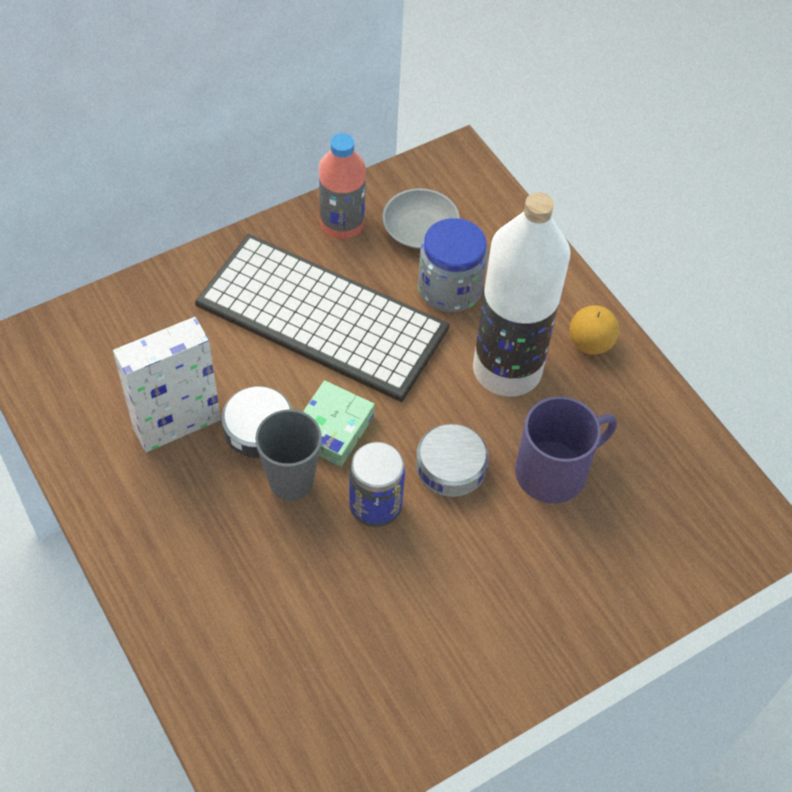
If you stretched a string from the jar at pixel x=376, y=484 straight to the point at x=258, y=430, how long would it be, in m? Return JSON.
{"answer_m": 0.15}

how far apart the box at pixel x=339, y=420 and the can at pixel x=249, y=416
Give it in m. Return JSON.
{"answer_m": 0.11}

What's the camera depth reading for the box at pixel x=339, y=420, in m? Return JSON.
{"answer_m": 1.54}

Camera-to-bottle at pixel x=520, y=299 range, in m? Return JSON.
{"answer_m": 1.43}

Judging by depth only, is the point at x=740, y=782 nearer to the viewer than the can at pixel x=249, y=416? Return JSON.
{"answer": false}

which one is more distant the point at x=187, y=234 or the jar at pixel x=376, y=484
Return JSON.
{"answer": "point at x=187, y=234"}

